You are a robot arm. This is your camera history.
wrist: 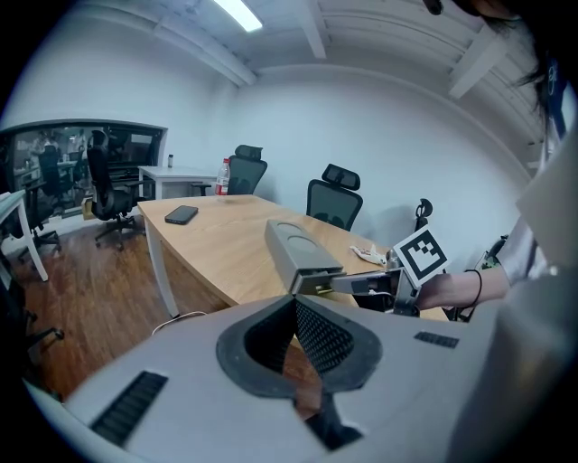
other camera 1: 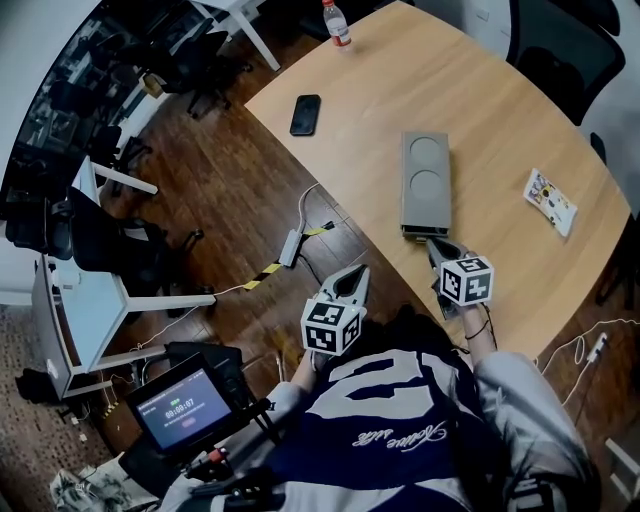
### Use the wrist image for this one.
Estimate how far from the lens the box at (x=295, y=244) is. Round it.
32 centimeters.

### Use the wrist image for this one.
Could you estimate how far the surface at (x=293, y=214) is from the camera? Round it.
87 centimeters.

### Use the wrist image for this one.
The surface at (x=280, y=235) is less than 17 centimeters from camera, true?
No.

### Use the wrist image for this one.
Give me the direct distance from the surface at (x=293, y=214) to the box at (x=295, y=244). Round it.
56 centimeters.

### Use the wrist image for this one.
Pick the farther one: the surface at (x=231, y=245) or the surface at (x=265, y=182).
The surface at (x=265, y=182).

